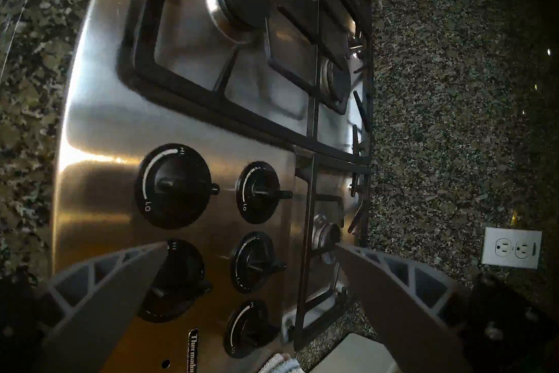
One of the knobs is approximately 67 mm in width.
